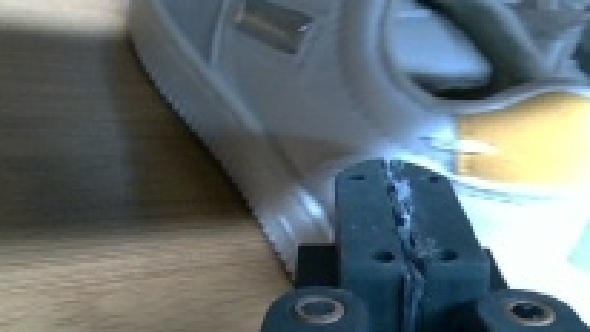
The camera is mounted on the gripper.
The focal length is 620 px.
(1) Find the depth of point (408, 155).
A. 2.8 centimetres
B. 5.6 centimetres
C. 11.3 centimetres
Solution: C.
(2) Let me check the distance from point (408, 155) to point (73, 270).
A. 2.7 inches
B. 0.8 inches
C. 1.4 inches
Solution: A.
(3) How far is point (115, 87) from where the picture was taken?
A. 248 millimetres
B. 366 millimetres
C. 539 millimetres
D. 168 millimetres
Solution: D.
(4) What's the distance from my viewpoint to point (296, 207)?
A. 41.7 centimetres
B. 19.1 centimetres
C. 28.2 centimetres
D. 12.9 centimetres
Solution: D.
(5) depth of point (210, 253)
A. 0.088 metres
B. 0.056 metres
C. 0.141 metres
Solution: C.
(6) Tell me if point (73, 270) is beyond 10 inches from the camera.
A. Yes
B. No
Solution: B.
